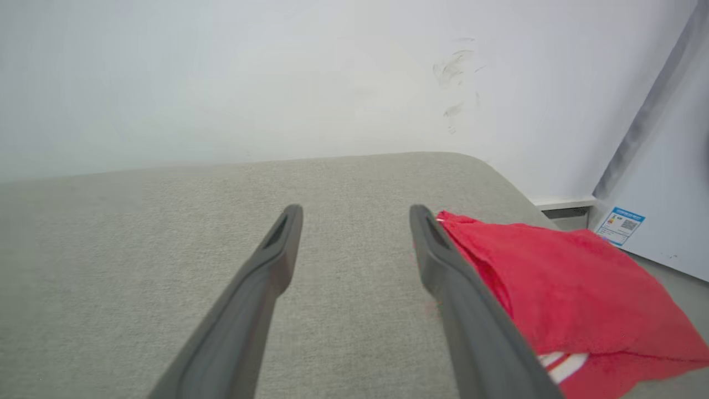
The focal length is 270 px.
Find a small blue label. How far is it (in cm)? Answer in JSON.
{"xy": [620, 224], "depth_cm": 73.3}
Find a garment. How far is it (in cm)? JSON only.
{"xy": [553, 271], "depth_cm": 22.9}
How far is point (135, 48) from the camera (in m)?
0.48
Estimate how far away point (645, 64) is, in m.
0.61
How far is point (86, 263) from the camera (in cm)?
26.4
